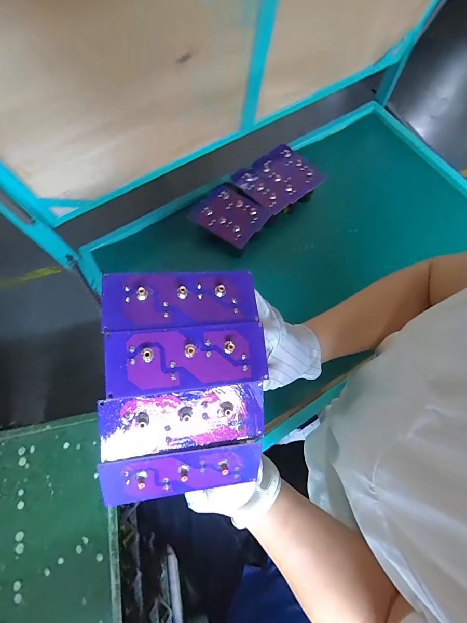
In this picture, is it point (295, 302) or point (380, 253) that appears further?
point (295, 302)

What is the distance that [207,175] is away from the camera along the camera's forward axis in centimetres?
93.9

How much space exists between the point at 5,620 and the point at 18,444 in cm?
35.6

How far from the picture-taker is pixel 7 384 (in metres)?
1.425

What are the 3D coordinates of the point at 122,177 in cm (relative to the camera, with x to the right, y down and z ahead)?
(-21.4, -25.8, 55.8)

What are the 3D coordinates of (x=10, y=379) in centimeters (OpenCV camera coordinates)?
(-110.2, 33.5, 143.4)

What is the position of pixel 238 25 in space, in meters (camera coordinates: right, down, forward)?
(0.008, -0.415, 0.422)

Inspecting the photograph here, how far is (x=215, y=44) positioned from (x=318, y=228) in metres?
0.450

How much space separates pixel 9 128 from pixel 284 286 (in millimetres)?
687

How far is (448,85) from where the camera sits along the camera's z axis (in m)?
2.013

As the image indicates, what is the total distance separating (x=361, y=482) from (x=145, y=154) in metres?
0.608

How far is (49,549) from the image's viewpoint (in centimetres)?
67.4

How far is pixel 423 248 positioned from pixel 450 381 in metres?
0.686

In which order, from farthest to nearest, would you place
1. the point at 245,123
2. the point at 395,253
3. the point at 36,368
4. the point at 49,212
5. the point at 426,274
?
the point at 36,368, the point at 395,253, the point at 245,123, the point at 49,212, the point at 426,274

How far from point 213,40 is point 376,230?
55.4cm

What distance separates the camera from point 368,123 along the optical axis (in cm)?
75.2

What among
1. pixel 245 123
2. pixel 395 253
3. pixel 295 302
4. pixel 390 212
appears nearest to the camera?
pixel 245 123

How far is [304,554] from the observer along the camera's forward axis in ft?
0.936

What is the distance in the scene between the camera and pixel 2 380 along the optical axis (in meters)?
1.416

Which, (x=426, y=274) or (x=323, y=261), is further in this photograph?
(x=323, y=261)

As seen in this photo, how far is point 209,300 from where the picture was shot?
269mm

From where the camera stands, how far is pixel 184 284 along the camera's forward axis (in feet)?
0.882
